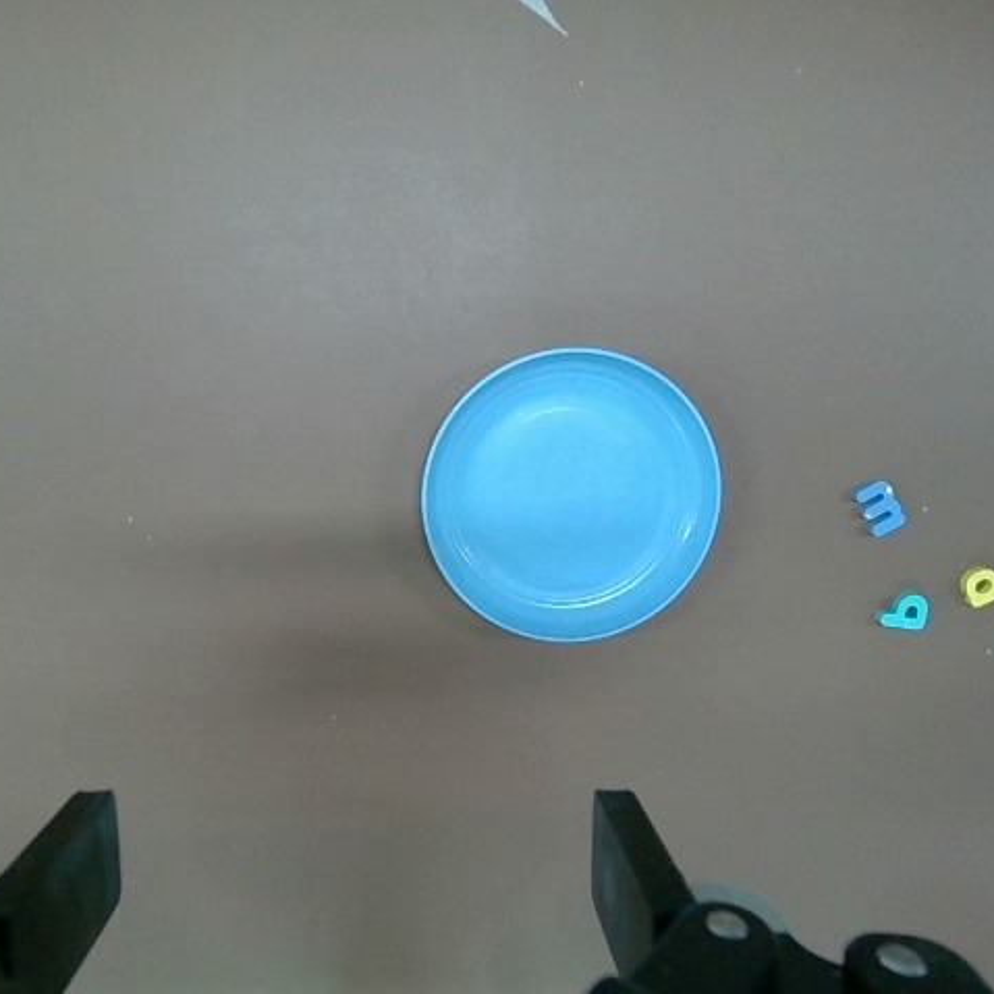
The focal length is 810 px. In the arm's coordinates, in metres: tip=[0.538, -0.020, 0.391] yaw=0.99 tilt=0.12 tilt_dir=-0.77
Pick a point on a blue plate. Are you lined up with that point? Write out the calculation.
Blue plate: at (569, 494)
Going straight down, the gripper lands at: (406, 477)
Offset right in the image ≈ 0.111 m
Offset up in the image ≈ -0.014 m
Image right, in the arm's axes = (cos(yaw), sin(yaw)) = (cos(0.99), sin(0.99)) = (0.549, 0.836)
Image up, in the arm's axes = (-sin(yaw), cos(yaw)) = (-0.836, 0.549)
Move = offset right * image right + offset up * image up = 0.111 * (0.549, 0.836) + (-0.014) * (-0.836, 0.549) = (0.073, 0.085) m
New position = tip + move = (0.538, -0.020) + (0.073, 0.085) = (0.611, 0.065) m
Length of the move = sqrt(0.073^2 + 0.085^2) = 0.112 m
Lined up (within 0.02 m)? 0.112 >= 0.02, so no
